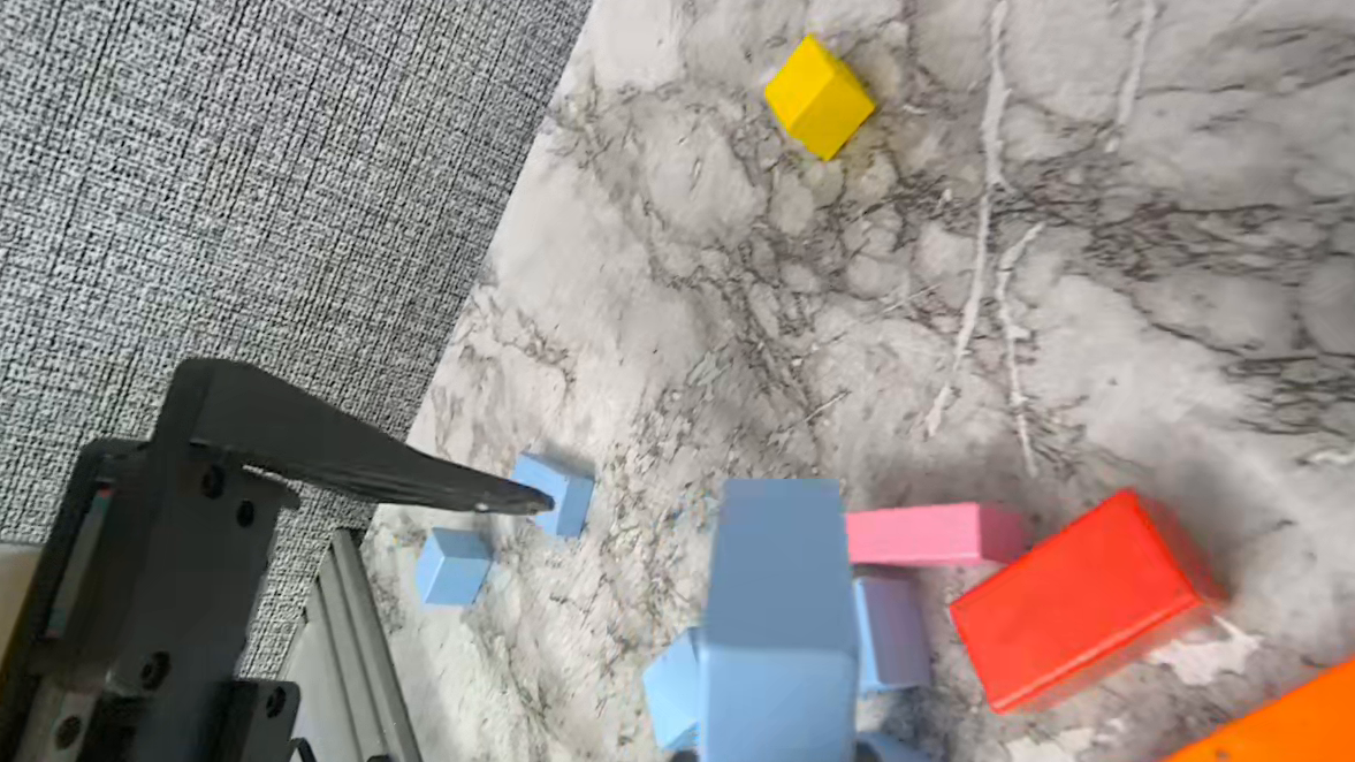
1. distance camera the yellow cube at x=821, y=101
Roughly 0.322 m from the viewpoint.
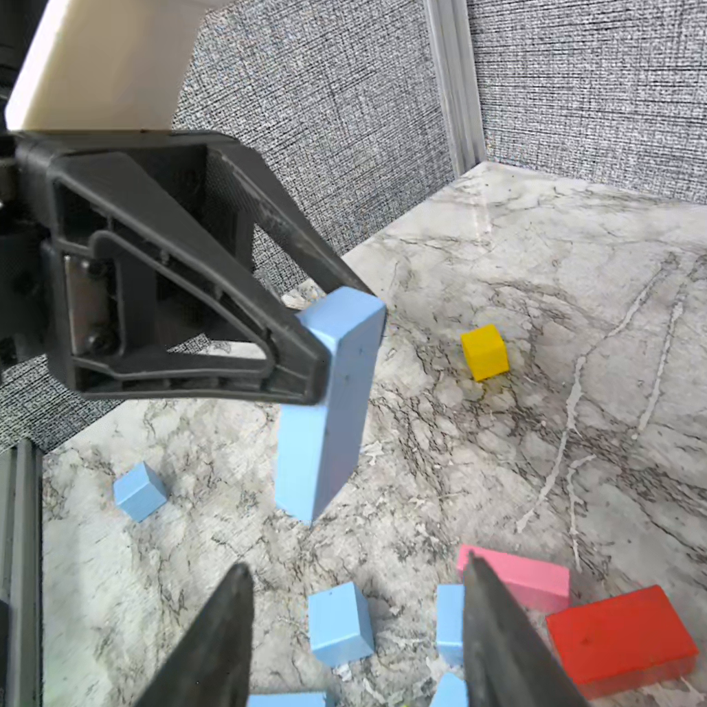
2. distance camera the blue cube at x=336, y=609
Roughly 0.282 m from the viewpoint.
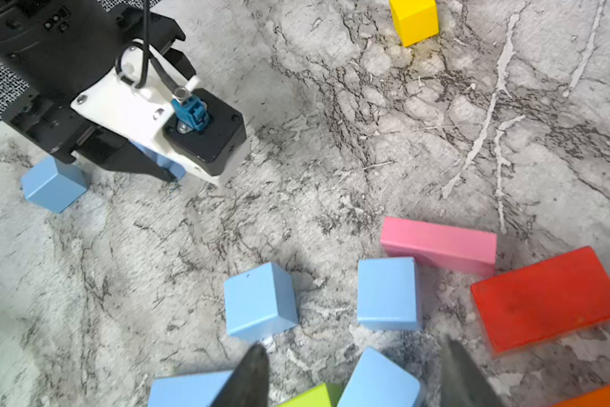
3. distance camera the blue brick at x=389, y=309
Roughly 0.194 m from the viewpoint.
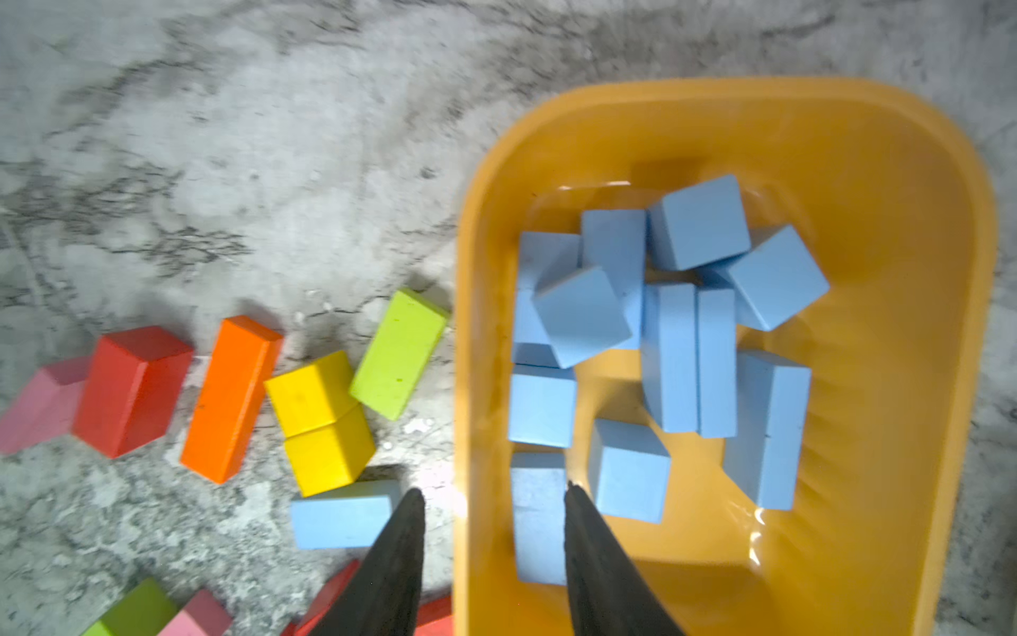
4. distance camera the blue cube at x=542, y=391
Roughly 0.161 m from the viewpoint.
